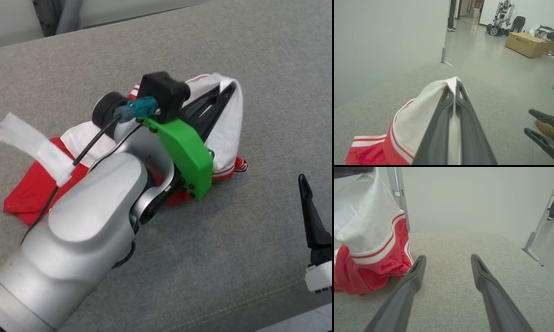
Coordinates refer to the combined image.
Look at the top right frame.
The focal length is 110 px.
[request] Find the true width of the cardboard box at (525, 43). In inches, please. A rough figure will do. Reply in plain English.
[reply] Measured across, the cardboard box at (525, 43) comes to 15 inches.
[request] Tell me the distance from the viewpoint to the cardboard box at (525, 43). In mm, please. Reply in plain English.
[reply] The range from the camera to the cardboard box at (525, 43) is 2001 millimeters.
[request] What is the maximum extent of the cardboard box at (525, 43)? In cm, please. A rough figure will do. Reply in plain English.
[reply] At its longest, the cardboard box at (525, 43) measures roughly 74 centimeters.
